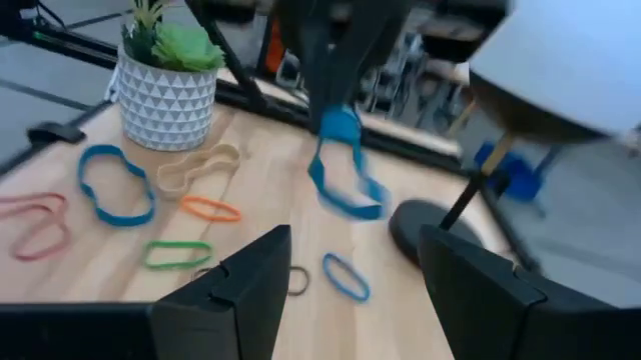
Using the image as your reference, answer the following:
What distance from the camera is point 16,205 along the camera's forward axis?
33.8 centimetres

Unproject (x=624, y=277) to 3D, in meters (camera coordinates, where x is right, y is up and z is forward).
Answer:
(2.128, -0.671, 2.261)

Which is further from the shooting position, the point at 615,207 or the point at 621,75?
the point at 615,207

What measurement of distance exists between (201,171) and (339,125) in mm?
348

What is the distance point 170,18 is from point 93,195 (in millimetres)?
274

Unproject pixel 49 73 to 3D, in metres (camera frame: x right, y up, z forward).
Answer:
(-1.812, 0.725, 2.137)

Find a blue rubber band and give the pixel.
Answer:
(345, 170)

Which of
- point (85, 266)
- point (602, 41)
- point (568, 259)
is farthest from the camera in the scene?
point (568, 259)

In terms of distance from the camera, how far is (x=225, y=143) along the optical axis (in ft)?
1.730

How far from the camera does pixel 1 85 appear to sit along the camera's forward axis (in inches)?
74.21

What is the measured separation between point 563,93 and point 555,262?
7.759ft

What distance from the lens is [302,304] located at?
1.159 feet

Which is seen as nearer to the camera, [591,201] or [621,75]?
[621,75]

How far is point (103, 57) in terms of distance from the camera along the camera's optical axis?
24.36 inches

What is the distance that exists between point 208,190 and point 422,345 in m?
0.329

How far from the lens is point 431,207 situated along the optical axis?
0.539 metres

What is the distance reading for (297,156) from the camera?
1.926 ft

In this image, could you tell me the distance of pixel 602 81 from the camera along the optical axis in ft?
0.941
